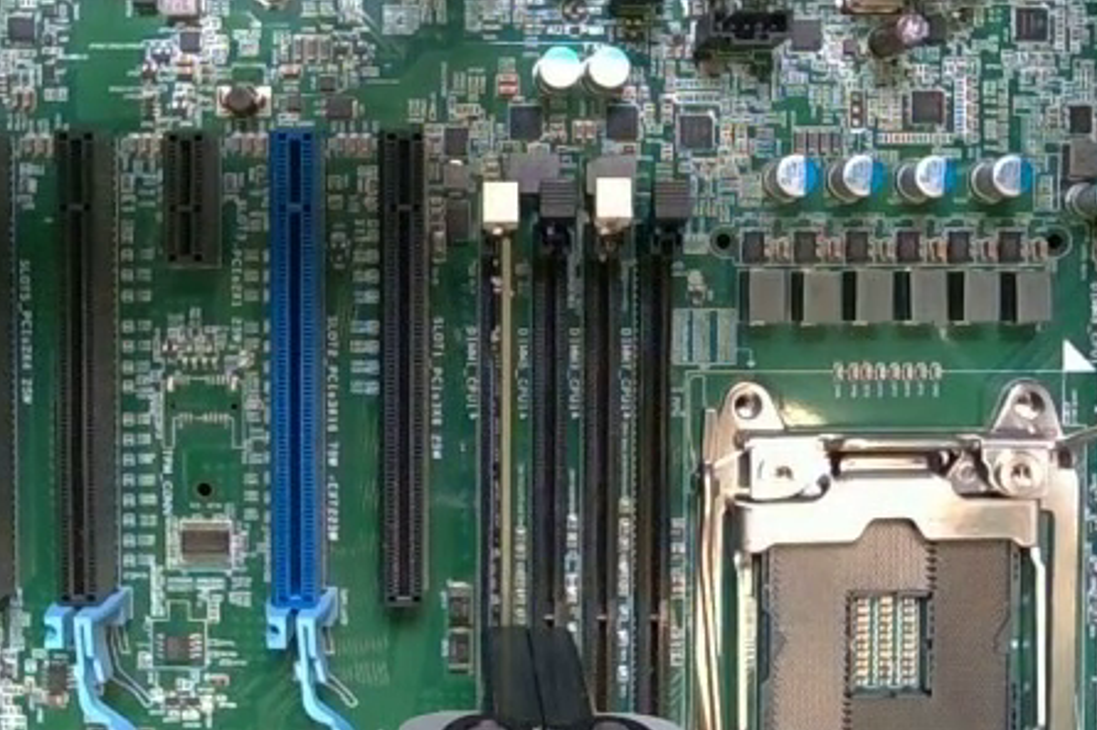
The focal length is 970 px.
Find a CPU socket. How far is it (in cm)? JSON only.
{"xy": [893, 615], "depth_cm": 19.1}
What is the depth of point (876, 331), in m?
0.193
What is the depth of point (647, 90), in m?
0.192
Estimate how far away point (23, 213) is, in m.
0.191
